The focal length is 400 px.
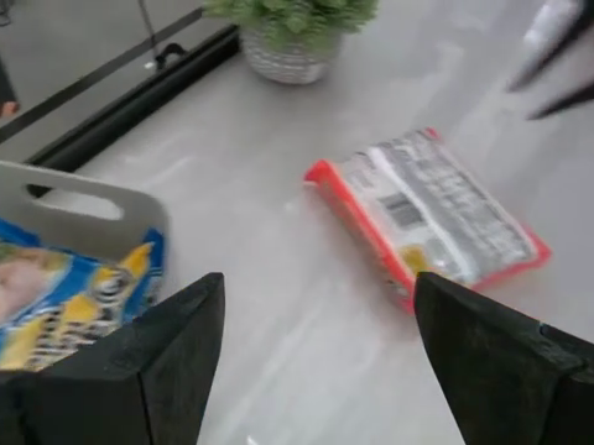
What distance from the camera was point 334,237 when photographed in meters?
0.292

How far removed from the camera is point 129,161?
317mm

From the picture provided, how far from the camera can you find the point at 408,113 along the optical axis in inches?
14.75

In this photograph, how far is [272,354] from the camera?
0.242 m

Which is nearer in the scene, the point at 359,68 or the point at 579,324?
the point at 579,324

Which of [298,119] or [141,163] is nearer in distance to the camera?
[141,163]

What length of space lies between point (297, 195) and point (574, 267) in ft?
0.686

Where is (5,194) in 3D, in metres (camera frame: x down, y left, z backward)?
(-0.015, 0.156, -0.208)

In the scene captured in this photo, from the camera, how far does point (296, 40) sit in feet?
1.021

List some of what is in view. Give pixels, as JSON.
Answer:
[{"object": "yellow-and-blue packet", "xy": [35, 297]}]

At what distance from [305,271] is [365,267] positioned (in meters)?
0.043

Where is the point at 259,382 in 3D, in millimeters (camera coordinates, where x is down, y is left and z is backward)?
(94, 22, -233)

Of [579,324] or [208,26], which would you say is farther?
[208,26]

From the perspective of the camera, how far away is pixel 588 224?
31.9 cm

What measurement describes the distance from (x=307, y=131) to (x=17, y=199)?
0.223 m

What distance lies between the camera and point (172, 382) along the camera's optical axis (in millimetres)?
69

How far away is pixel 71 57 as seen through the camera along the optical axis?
1.759 metres

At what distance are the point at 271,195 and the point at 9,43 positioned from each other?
2.140 metres
